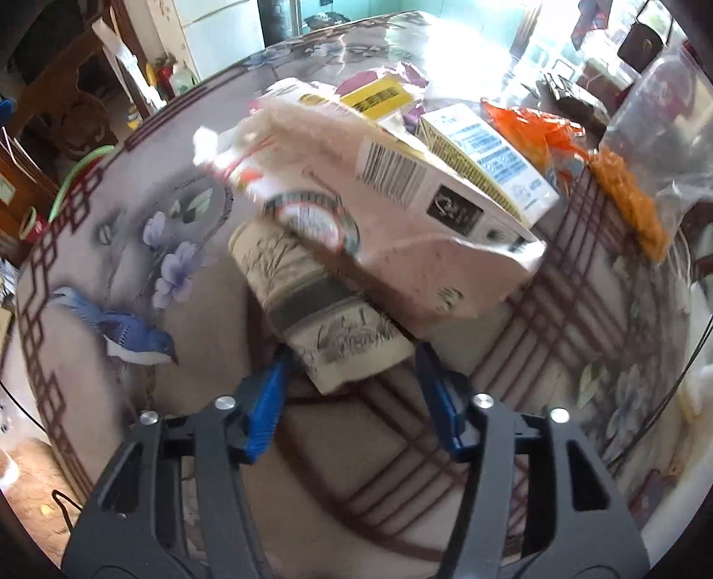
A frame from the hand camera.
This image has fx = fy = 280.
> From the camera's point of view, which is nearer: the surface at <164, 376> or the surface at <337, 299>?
the surface at <337, 299>
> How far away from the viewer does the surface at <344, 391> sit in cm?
14.6 centimetres
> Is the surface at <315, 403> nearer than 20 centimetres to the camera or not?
yes
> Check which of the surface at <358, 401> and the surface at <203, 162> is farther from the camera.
the surface at <358, 401>
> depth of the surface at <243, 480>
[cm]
12.4 centimetres
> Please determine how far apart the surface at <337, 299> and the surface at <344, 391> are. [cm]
6.8 centimetres
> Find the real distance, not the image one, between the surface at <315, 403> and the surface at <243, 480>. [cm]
7.2 centimetres
